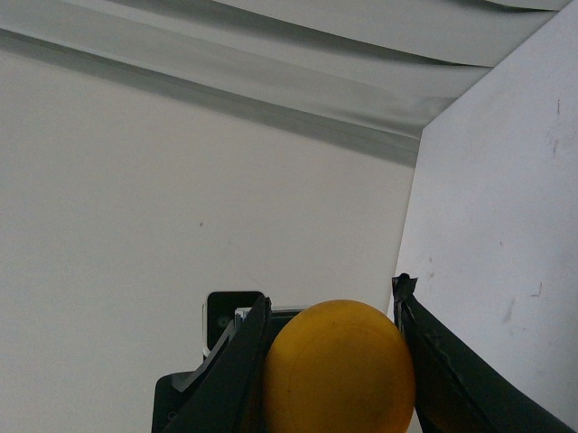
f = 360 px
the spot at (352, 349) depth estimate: 0.08 m
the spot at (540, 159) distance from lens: 0.41 m
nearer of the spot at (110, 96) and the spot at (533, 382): The spot at (533, 382)
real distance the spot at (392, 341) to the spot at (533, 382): 0.36 m
